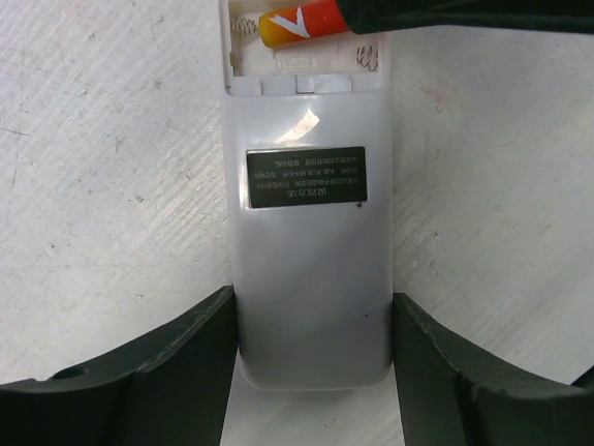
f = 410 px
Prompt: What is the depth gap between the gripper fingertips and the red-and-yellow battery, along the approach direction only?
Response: 4.7 cm

